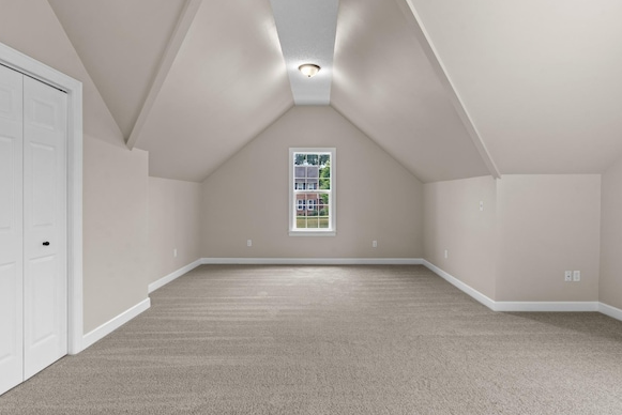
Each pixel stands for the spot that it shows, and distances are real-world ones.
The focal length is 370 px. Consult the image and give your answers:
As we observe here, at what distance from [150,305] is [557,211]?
15.2 ft

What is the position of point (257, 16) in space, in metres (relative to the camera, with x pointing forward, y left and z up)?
(3.33, 0.48, 1.72)

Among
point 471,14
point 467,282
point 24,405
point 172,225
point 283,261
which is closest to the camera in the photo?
point 24,405

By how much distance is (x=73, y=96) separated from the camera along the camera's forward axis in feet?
9.48

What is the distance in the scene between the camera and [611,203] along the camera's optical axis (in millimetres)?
3795

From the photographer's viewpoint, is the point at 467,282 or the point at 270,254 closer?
the point at 467,282

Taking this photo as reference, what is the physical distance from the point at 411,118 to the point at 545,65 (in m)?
1.73

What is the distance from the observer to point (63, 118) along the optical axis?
2.85 m

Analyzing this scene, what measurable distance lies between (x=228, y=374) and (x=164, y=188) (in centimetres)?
353

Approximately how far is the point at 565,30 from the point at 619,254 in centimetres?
244

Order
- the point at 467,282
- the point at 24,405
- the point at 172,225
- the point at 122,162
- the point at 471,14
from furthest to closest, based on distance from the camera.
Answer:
the point at 172,225 → the point at 467,282 → the point at 122,162 → the point at 471,14 → the point at 24,405

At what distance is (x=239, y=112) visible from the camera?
5235 millimetres

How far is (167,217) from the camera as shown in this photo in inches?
216

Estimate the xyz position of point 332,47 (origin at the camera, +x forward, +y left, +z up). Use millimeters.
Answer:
(4106, -239, 1778)

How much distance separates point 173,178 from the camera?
5.65m

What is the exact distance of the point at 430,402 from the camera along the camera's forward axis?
7.22ft

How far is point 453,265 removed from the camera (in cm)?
537

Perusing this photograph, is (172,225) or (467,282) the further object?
(172,225)

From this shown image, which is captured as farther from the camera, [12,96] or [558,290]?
[558,290]

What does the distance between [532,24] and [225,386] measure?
10.7 feet

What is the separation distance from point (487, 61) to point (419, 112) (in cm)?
128

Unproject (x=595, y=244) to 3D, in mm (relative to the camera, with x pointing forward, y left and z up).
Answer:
(3970, -3094, -402)

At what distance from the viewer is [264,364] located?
2.73 metres
